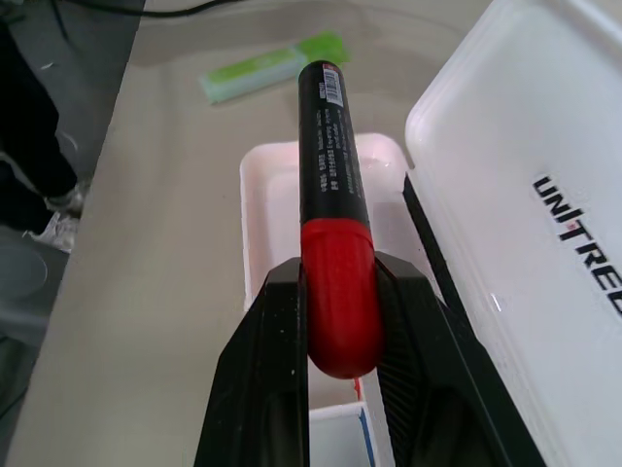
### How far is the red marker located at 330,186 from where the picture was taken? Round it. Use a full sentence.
From the viewpoint of this photo, the red marker located at 330,186 is 11 cm away.

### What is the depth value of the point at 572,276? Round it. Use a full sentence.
The distance between the lens and the point at 572,276 is 13 cm.

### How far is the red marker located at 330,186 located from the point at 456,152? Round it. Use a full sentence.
As the crow flies, the red marker located at 330,186 to the point at 456,152 is 10 cm.

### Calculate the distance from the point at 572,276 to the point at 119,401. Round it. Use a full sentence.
As the crow flies, the point at 572,276 to the point at 119,401 is 18 cm.

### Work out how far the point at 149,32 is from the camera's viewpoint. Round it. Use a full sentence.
Along the camera's viewing axis, the point at 149,32 is 34 cm out.

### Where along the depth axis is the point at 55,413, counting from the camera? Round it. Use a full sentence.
The point at 55,413 lies at roughly 16 cm from the camera.

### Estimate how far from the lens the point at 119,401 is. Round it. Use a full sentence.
Seen from the camera, the point at 119,401 lies at a depth of 16 cm.

